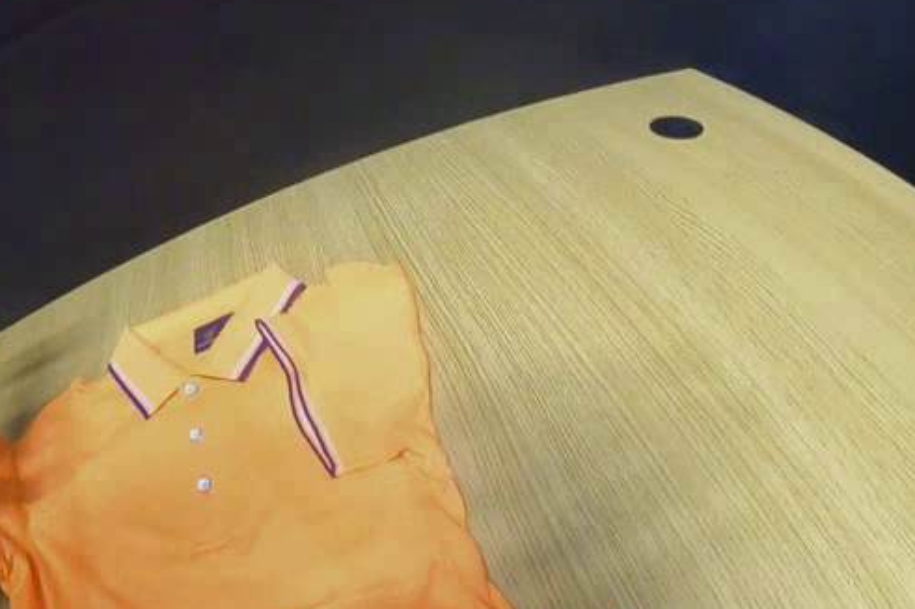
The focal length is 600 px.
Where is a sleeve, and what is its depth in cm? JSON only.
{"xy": [341, 341], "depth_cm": 39.4}
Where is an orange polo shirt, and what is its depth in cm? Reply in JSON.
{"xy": [226, 494], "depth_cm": 33.4}
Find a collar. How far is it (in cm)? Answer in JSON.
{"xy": [159, 364], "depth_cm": 42.8}
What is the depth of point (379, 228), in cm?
48.6
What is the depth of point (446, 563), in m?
0.277
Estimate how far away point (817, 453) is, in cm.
26.2
